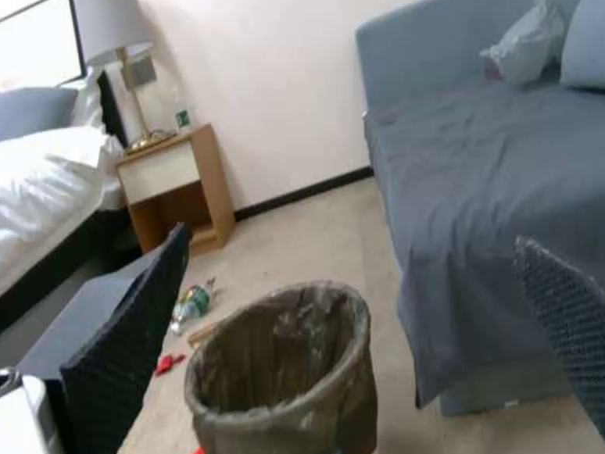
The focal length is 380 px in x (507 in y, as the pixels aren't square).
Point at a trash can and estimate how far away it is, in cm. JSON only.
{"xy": [288, 435], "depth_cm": 39.4}
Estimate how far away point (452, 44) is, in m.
1.662
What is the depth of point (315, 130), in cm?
195.6
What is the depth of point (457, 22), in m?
1.640
